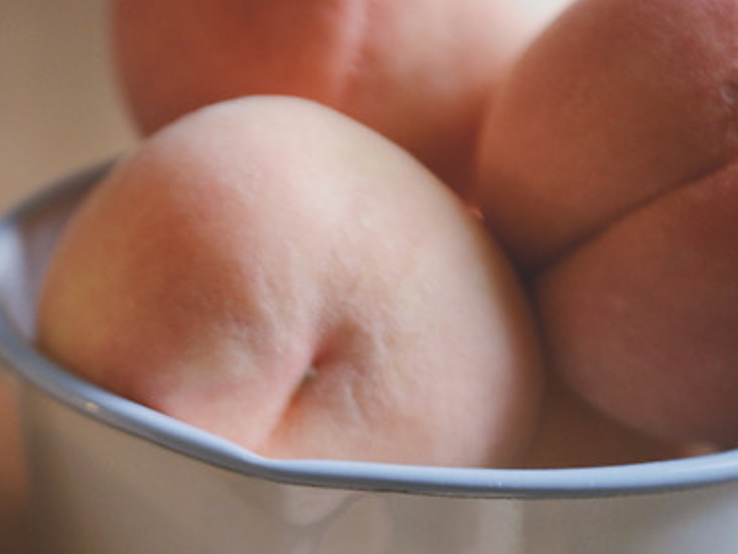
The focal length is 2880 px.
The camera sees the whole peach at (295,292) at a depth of 16.5 inches.
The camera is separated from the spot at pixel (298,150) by 16.8 inches.
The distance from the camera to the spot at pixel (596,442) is 17.9 inches.
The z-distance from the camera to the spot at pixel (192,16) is 18.4 inches.
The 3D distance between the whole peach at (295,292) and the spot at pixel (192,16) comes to 2.8 inches.
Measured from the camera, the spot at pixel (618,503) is 16.4 inches away.
